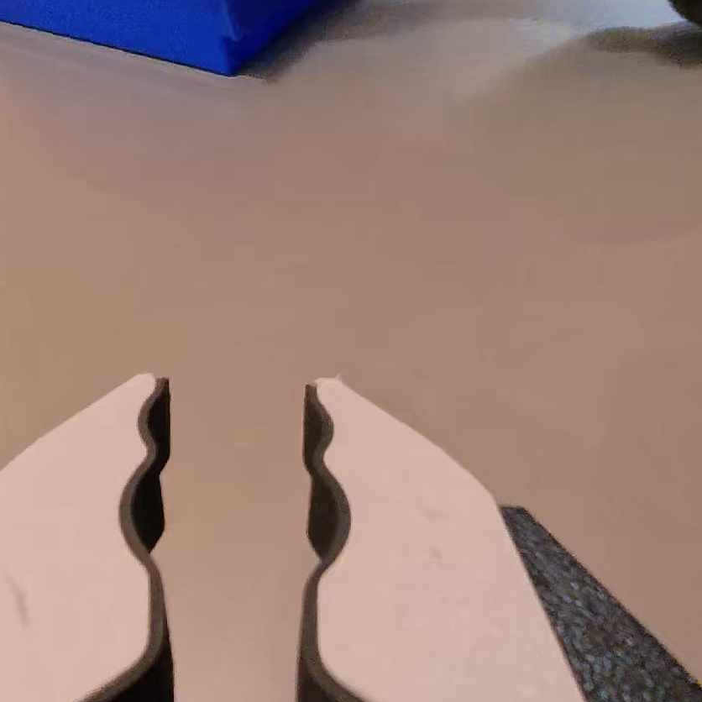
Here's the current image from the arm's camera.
Distance from camera: which is greater, the point at (348, 616) or the bare grey mat seen at (306, 203)?
Answer: The bare grey mat seen at (306, 203).
Compute the depth of the point at (280, 229) in camera coordinates. Use inches.
Answer: 12.6 inches.
depth check: the point at (597, 615) beyond the point at (448, 269)?
Answer: Nope.
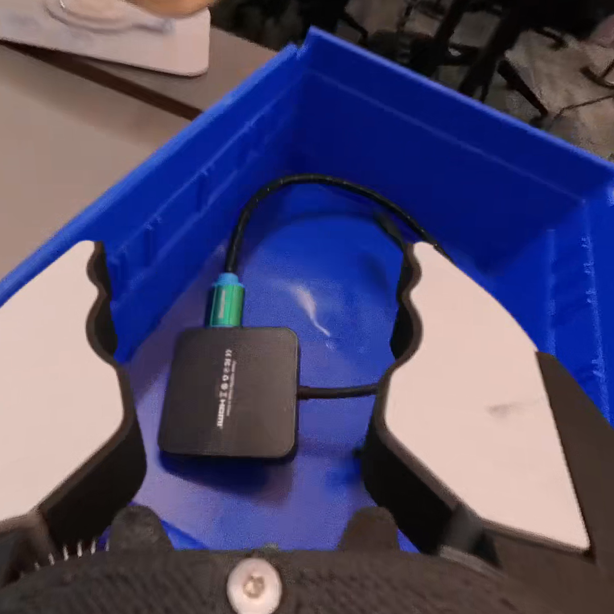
Distance from camera: which is greater, the green-ended plug seen at (223, 304) or the flat black square HDMI switch seen at (229, 392)?
Answer: The green-ended plug.
Compute the depth of the blue bin seen at (471, 172) in camera coordinates. Use inches.
Answer: 12.4 inches.
depth check: the point at (229, 382) beyond the point at (367, 126)?
Answer: Nope.
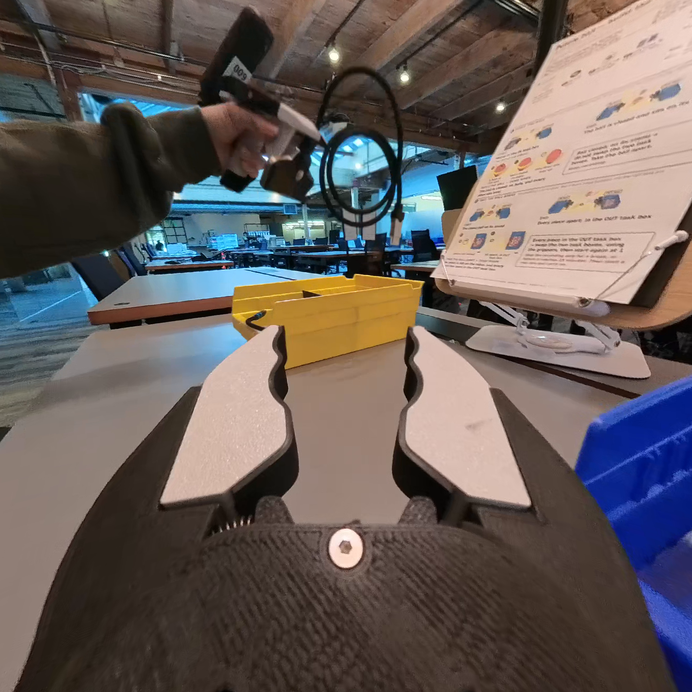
Distance from camera: which is greater, the printed instruction sheet seen at (584, 157) or the point at (231, 447)?
Answer: The printed instruction sheet seen at (584, 157).
Compute the depth of the point at (364, 316) in camera coordinates. Use inches.
Answer: 18.4 inches.
depth check: the small white number tag seen at (236, 70) beyond the point at (43, 310)?
Answer: Nope.
